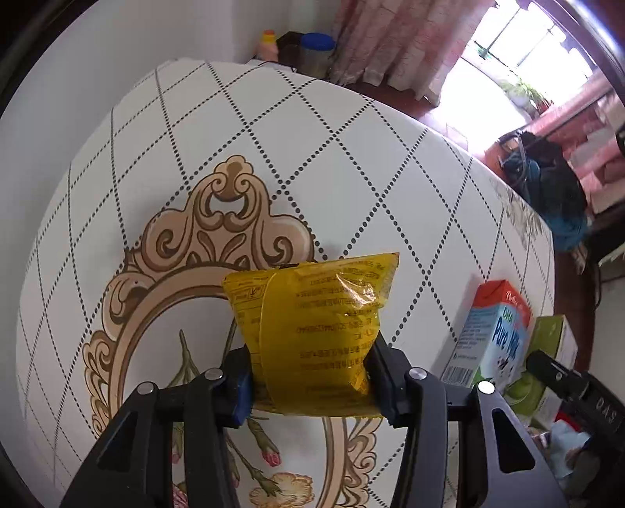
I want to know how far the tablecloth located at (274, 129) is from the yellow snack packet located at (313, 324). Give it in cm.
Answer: 14.3
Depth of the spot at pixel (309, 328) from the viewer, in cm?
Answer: 8.3
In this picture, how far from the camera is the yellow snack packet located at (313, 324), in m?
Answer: 0.084
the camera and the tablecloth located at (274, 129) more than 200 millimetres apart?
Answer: No
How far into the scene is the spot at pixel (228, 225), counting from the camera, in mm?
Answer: 136
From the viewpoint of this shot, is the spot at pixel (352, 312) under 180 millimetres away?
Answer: Yes
